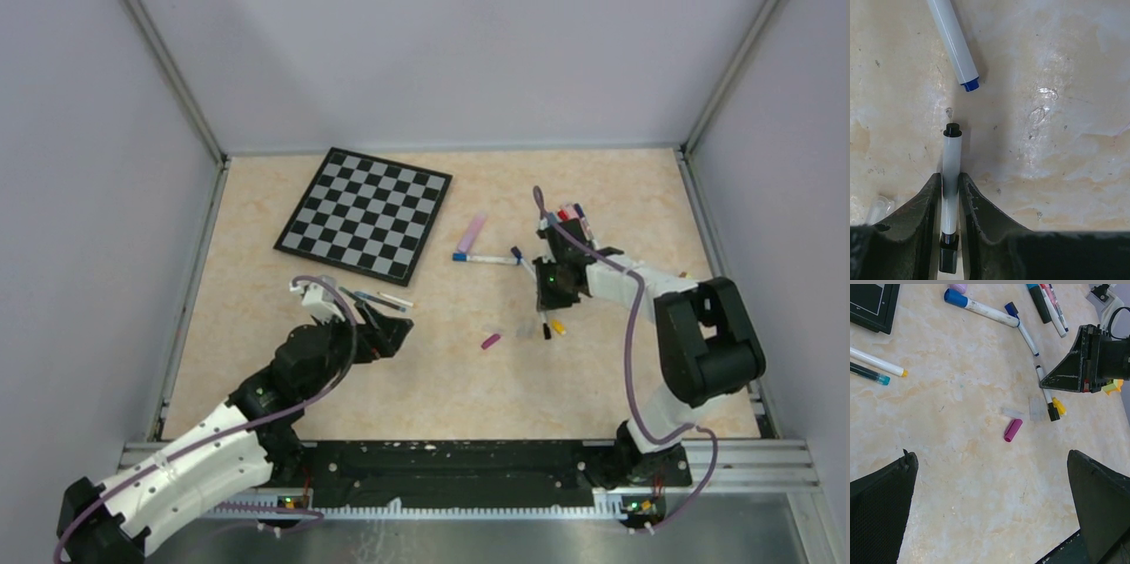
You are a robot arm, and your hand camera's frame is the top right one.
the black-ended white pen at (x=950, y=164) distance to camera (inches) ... 5.3
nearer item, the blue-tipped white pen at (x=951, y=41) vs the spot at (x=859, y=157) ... blue-tipped white pen at (x=951, y=41)
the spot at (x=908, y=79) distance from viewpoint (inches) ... 4.9
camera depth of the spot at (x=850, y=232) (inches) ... 1.2
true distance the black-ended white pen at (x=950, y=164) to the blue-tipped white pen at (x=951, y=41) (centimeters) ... 6.2
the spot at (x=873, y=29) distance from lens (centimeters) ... 11.5
